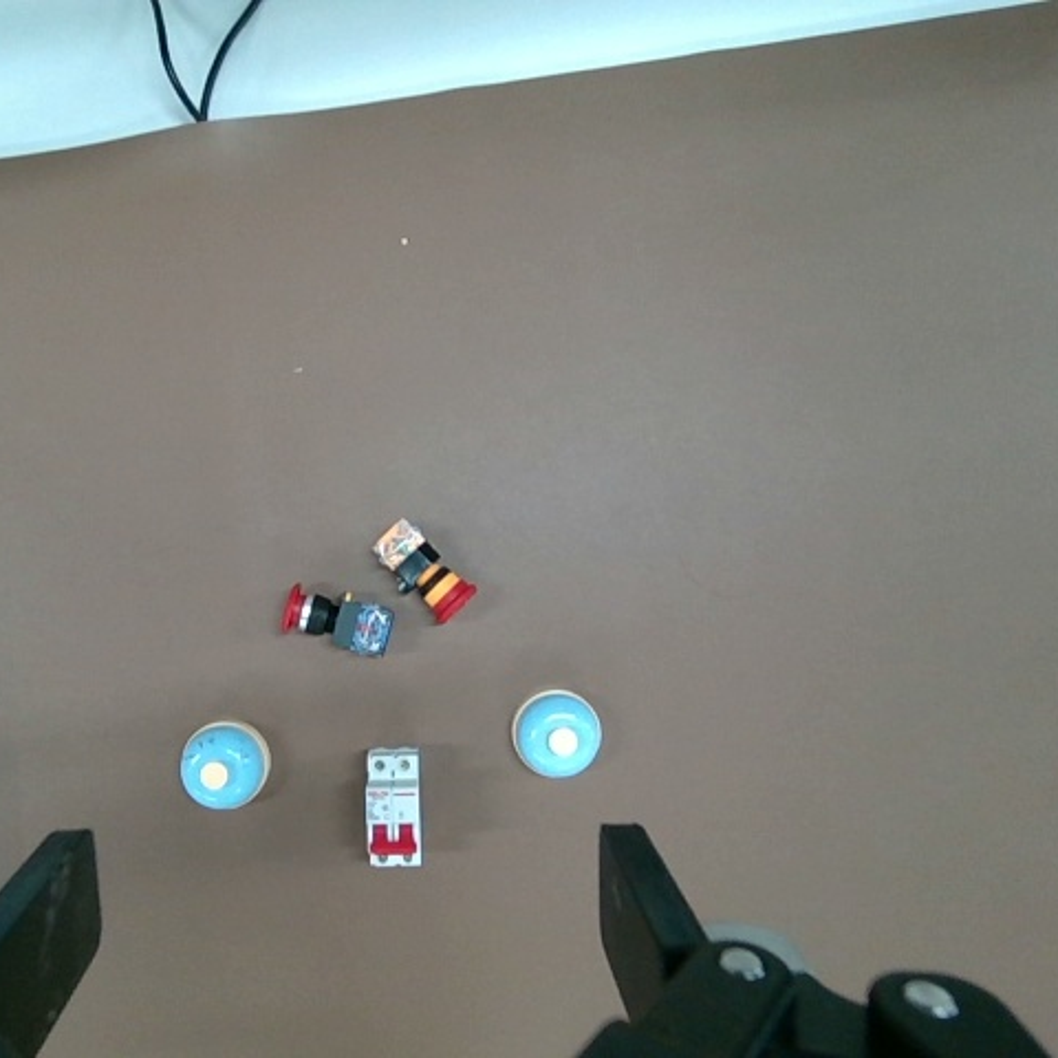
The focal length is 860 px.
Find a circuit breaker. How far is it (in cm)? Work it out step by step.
Pixel: (393, 807)
Edge pixels: (393, 750), (393, 867)
Size in the image = 867 − 750 = 117 px
Actual size ≈ 7.7 cm
Distance = focal length × actual size / size in the image = 860 × 7.7 / 117 = 56.6 cm
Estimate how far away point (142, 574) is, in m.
0.647
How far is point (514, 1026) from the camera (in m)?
0.625
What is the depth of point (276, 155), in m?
0.659
